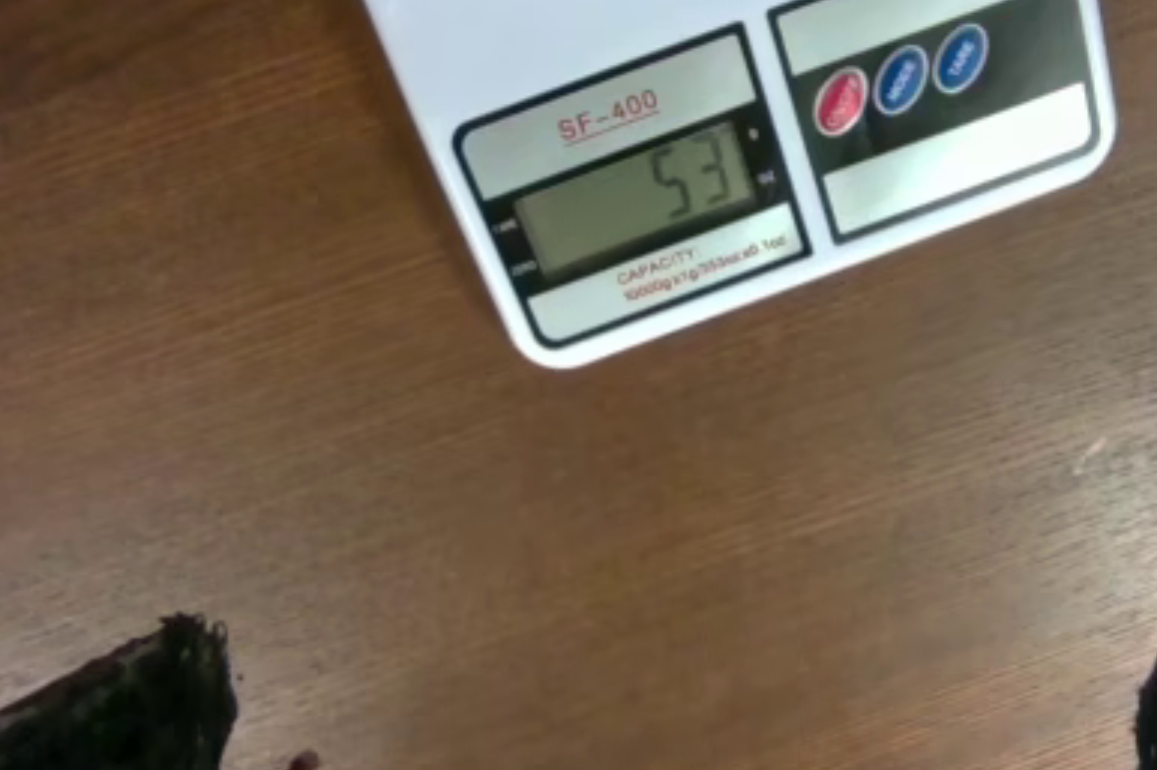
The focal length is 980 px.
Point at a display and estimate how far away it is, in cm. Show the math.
Position in the image: (672, 184)
Edges: (532, 235), (744, 160)
Apparent size = √((744 − 532)² + (235 − 160)²) = 225 px
Real size ≈ 5.1 cm
Depth = focal length × real size / apparent size = 980 × 5.1 / 225 = 22.2 cm
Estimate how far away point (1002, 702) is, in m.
0.284
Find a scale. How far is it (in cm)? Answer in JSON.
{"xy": [738, 16], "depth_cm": 21.0}
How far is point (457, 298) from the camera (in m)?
0.242
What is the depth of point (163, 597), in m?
0.253
